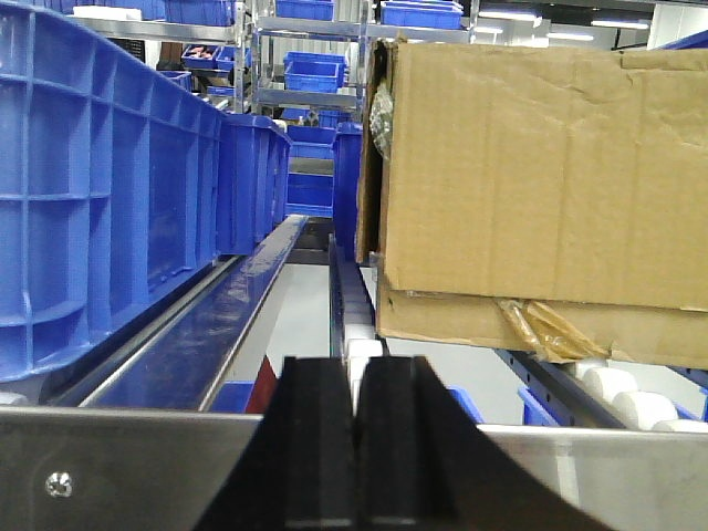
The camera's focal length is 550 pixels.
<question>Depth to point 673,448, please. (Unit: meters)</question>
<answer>0.219</answer>
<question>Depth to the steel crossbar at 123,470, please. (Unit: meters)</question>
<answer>0.201</answer>
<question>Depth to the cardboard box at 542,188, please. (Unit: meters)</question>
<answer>0.343</answer>
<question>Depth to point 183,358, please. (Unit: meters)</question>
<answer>0.321</answer>
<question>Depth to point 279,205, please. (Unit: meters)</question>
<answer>1.016</answer>
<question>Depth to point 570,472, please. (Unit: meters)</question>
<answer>0.218</answer>
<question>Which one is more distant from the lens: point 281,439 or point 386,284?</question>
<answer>point 386,284</answer>
